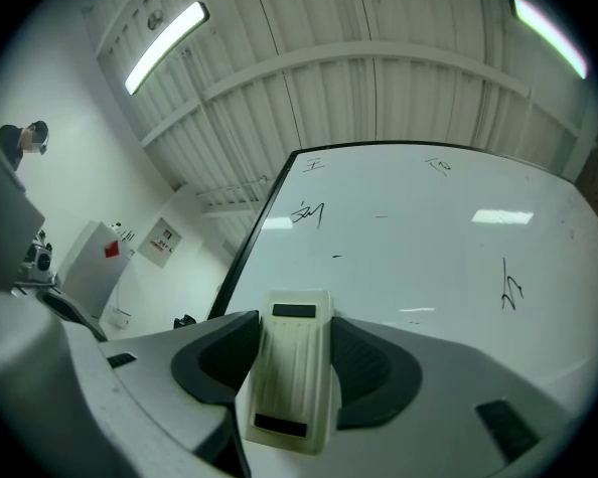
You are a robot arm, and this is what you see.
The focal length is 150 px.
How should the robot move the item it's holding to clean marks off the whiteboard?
Press it flat and wipe gently.

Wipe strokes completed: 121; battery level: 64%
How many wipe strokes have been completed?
121 wipe strokes have been completed.

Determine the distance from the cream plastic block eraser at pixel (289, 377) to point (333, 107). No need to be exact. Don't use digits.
one thousand six hundred eighteen millimetres

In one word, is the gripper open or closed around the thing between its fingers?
Closed

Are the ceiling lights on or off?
The ceiling lights are on.

